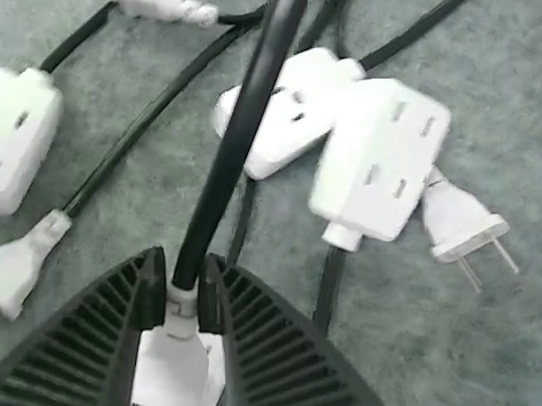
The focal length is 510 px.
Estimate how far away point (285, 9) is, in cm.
9.9
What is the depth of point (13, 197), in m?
0.179
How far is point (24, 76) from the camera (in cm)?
19.7
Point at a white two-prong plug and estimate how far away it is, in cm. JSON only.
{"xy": [460, 223], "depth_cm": 17.2}
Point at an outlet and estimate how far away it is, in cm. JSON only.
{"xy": [304, 103], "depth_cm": 18.0}
